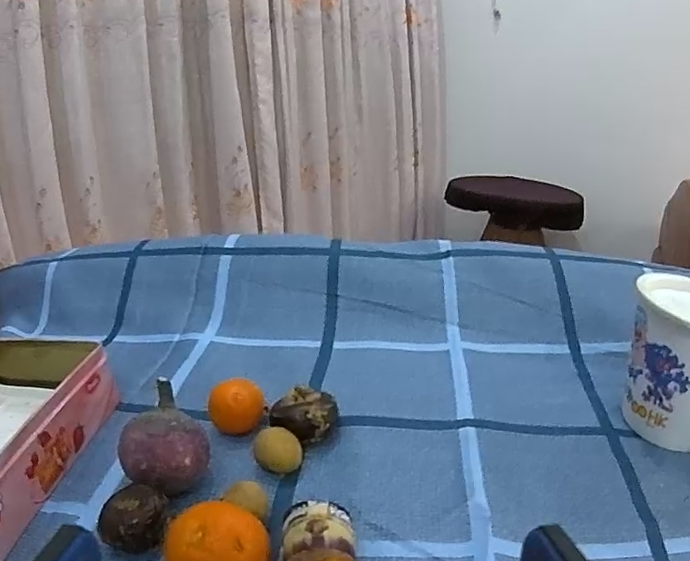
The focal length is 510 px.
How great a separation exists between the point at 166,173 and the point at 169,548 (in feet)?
4.390

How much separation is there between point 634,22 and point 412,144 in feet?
4.283

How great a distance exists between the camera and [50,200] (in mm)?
1063

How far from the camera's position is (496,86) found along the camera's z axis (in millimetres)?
2401

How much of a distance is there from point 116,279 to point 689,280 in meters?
0.516

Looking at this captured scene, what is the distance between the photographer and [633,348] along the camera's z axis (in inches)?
11.97

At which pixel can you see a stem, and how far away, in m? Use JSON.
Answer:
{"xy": [166, 394], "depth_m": 0.260}

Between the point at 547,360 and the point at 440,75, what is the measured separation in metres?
2.367

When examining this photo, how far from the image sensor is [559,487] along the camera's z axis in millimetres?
251

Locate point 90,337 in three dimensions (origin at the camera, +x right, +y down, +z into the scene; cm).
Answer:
(-24.7, 4.8, 44.8)

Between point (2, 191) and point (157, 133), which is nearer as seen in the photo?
point (2, 191)

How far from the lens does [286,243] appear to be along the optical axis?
492mm

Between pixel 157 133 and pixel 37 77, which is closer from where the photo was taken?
pixel 37 77

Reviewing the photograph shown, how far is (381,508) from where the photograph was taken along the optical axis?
0.241 meters

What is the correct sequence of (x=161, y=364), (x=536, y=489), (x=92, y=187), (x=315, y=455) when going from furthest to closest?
(x=92, y=187), (x=161, y=364), (x=315, y=455), (x=536, y=489)

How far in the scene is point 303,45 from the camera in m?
1.708

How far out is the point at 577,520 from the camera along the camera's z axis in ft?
0.745

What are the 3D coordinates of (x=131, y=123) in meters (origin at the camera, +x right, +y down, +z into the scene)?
(-0.557, -0.448, 1.241)

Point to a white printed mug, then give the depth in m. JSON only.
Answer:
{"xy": [688, 371], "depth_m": 0.257}
